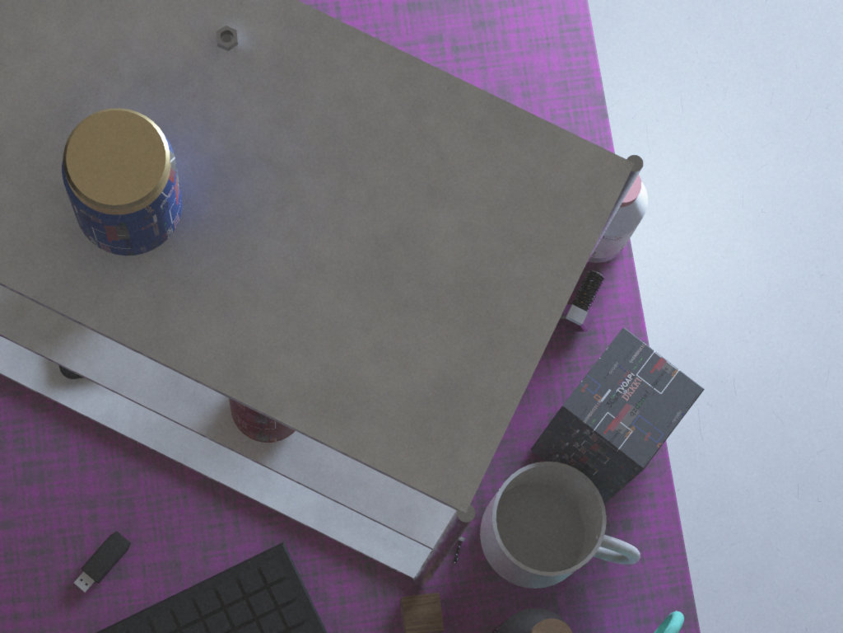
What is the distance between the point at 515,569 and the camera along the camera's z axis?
1562mm

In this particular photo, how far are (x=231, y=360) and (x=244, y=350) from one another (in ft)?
0.033

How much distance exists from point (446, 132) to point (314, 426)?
0.204 meters

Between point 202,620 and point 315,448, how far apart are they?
0.244 metres

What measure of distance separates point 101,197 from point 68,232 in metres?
0.105

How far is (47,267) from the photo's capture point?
48.60 inches

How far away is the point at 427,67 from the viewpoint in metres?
1.280

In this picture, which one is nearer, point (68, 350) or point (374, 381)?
point (374, 381)

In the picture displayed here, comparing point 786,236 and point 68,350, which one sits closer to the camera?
point 68,350

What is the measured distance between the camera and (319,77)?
127.3cm

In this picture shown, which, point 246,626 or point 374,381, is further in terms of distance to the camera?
point 246,626

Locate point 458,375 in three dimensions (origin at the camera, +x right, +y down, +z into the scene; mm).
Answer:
(23, 36, 1236)

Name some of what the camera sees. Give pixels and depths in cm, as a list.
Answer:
- box [618,414]: 147.5 cm
- bolt [582,303]: 167.5 cm

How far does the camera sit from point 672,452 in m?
2.448

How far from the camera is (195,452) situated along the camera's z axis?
5.367 feet

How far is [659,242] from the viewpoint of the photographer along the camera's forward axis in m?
2.507

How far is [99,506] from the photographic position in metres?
1.629

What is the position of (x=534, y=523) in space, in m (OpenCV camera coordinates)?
(0.092, 0.168, 1.645)
